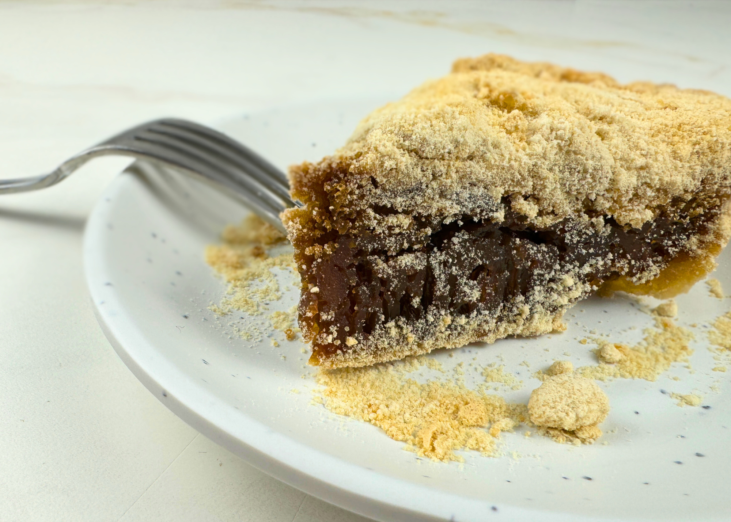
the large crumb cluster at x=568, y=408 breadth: 1.6 cm
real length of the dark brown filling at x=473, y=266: 9.5 cm
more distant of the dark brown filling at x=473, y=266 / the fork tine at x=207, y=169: The fork tine
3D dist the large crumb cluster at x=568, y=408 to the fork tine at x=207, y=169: 12.1 cm
